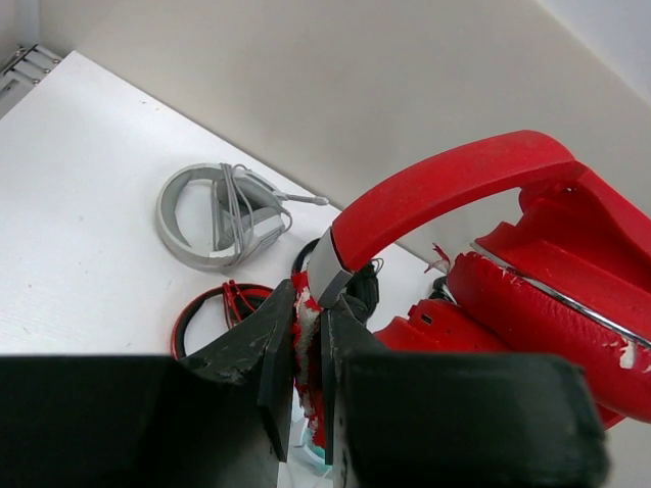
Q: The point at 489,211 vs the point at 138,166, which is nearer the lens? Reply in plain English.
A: Between the point at 489,211 and the point at 138,166, the lens is nearest to the point at 138,166.
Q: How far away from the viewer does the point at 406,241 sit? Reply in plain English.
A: The depth of the point at 406,241 is 942 mm.
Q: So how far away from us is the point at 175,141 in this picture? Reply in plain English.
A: The depth of the point at 175,141 is 715 mm.
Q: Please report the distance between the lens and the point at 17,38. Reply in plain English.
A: The z-distance from the camera to the point at 17,38 is 635 mm.
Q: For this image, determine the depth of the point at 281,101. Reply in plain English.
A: The distance from the camera to the point at 281,101 is 689 mm.
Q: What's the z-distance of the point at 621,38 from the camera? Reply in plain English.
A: The distance between the lens and the point at 621,38 is 514 mm.
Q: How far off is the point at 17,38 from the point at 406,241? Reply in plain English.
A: The 3D distance between the point at 406,241 and the point at 17,38 comes to 810 mm.
